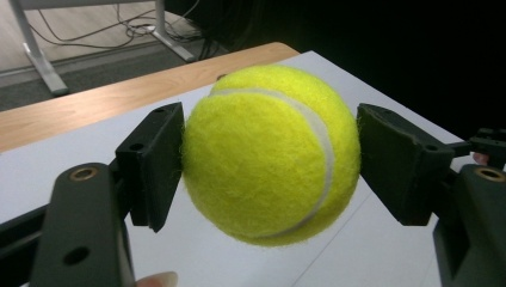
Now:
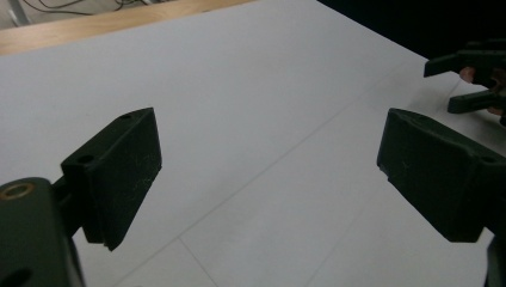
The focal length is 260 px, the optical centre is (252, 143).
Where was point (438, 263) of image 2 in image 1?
out of view
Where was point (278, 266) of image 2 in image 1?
out of view
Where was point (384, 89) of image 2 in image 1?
hidden
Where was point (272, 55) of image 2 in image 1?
hidden
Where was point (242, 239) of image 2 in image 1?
out of view
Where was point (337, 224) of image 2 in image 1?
out of view
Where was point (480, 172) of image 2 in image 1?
on the gripper
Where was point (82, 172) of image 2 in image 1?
on the gripper
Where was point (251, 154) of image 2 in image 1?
[276, 267]
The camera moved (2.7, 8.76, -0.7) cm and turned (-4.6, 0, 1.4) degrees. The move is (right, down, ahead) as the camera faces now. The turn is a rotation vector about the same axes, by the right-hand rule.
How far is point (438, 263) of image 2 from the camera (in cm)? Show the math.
Same point in image 1: out of view, so can't triangulate
Depth ~ 22.8 cm
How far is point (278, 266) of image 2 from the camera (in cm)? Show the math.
Same point in image 1: out of view, so can't triangulate
Depth ~ 20.1 cm
